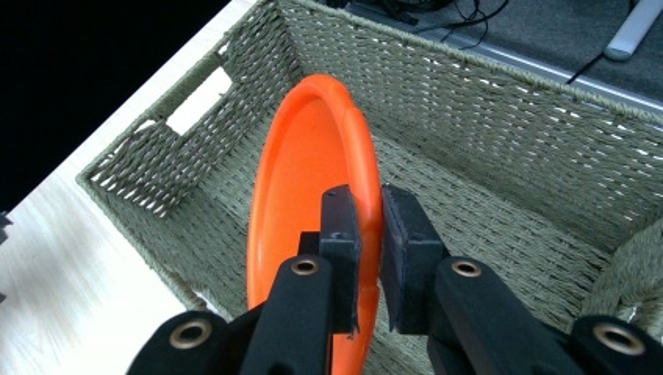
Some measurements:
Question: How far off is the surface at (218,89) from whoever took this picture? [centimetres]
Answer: 47 cm

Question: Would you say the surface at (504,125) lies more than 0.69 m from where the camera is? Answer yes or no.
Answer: no

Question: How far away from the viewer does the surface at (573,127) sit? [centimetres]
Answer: 23 cm

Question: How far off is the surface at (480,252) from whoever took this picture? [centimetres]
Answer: 30 cm

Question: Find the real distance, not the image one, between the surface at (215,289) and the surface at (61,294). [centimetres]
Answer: 24 cm

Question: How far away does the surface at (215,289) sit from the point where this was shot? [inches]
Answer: 11 in

